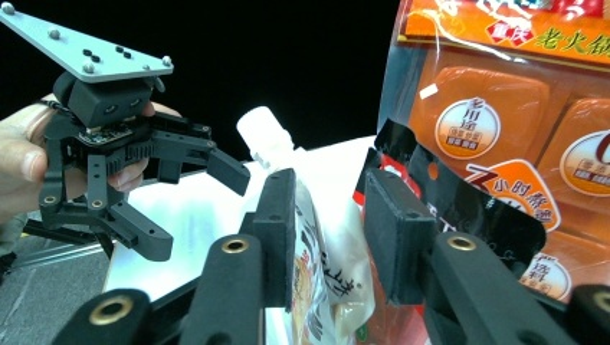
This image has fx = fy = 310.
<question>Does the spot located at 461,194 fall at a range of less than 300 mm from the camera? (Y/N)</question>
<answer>Y</answer>
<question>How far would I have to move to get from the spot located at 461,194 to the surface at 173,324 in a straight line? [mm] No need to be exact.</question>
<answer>roughly 119 mm</answer>
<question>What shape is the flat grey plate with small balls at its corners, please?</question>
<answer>Roughly triangular</answer>
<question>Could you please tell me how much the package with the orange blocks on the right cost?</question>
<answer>I'm afraid I can't tell its price from the photo.</answer>
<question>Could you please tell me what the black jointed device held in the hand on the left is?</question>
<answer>A robotic gripper</answer>
